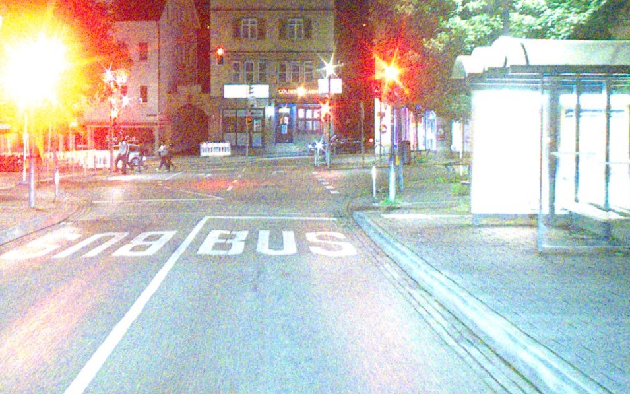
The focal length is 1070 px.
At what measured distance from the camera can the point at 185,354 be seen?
7761mm

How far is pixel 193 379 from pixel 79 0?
4849cm

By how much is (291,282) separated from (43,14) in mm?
41679

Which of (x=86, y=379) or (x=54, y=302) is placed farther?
(x=54, y=302)

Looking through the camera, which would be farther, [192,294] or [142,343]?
[192,294]

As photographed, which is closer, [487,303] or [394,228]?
[487,303]

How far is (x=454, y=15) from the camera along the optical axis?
2092 centimetres

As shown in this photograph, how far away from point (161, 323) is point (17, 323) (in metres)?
1.26

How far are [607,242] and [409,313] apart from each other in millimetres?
6052

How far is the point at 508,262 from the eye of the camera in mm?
12490

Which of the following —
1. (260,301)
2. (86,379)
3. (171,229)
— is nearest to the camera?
(86,379)

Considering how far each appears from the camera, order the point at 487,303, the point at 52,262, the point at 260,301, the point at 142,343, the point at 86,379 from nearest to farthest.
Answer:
the point at 86,379, the point at 142,343, the point at 487,303, the point at 260,301, the point at 52,262

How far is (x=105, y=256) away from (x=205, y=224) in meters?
5.22

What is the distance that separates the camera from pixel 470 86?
1823 centimetres

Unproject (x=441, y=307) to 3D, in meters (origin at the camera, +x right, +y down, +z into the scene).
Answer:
(1.20, 1.00, 10.27)

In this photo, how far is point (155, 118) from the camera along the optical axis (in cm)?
7933

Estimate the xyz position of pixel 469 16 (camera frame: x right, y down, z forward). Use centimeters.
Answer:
(315, -351, 2168)

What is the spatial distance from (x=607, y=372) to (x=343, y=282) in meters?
5.66

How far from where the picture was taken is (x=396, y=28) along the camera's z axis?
75.3 feet

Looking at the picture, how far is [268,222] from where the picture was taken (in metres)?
20.6

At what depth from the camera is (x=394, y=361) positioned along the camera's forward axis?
7645mm

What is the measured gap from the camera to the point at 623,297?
965 centimetres

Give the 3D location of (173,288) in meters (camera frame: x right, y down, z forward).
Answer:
(-1.49, 0.91, 11.27)
